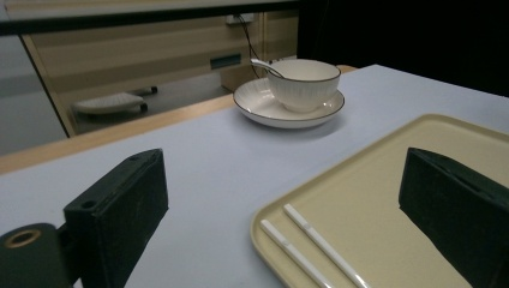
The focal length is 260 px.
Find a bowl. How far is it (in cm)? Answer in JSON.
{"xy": [306, 88], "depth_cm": 36.7}
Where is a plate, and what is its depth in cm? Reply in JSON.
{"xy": [258, 105], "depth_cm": 44.5}
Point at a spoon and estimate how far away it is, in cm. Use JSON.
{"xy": [257, 63], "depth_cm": 39.0}
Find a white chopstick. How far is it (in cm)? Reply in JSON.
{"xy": [337, 261], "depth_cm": 20.4}
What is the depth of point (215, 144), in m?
0.357
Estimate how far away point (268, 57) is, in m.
1.666
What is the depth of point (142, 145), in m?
0.355
